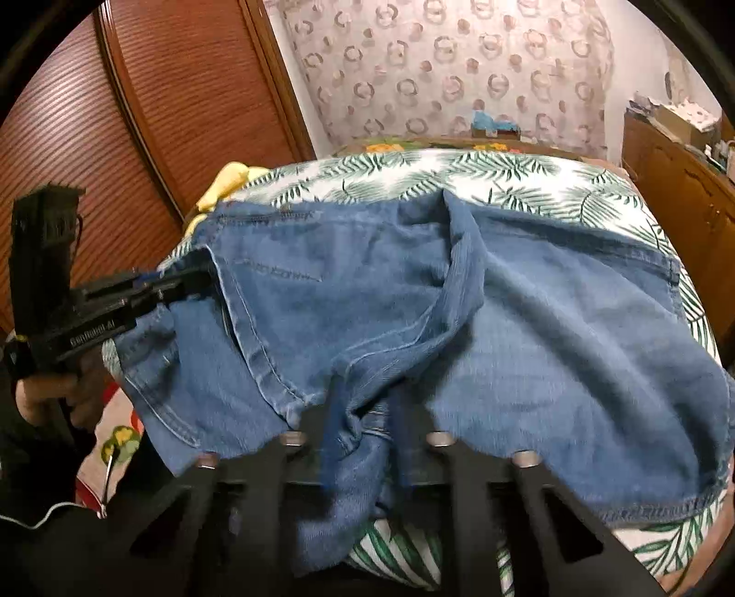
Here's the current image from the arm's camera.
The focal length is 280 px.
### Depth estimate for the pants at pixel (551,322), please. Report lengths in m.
It's roughly 0.121 metres from the lens.

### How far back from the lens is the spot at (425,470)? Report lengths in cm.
Depth: 6.7 centimetres.

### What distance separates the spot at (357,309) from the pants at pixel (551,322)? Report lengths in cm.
Straight line: 10.3 centimetres.

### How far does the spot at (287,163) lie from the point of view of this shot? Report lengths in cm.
116.3 centimetres.

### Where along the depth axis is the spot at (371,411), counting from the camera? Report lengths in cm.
11.1 centimetres.

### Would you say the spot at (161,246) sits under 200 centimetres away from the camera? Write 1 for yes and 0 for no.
1

